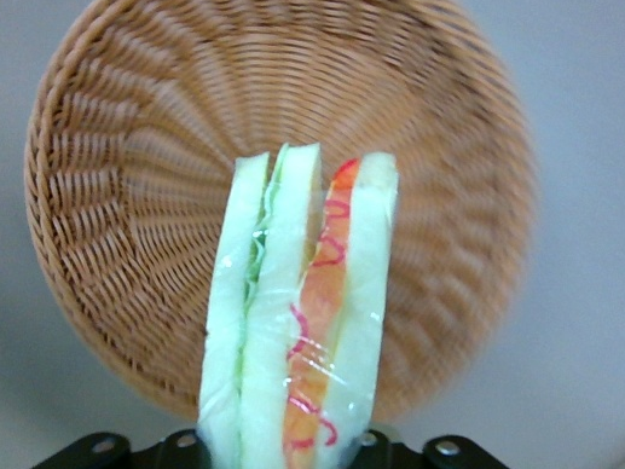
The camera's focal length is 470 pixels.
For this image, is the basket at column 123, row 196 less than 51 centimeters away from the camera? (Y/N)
Y
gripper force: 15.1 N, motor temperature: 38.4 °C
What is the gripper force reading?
15.1 N
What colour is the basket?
Light brown
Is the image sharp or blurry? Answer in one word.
Blurry
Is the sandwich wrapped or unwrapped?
The sandwich is wrapped in clear plastic.
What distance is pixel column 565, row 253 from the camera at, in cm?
31.0 centimeters
